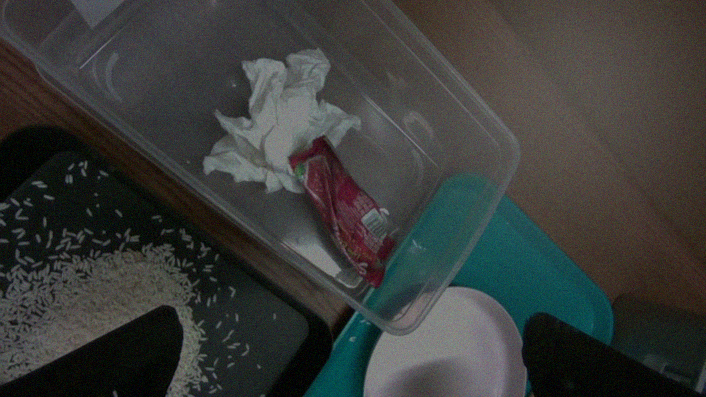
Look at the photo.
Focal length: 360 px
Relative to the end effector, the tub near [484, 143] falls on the right.
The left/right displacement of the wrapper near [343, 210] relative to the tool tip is 0.9 centimetres to the left.
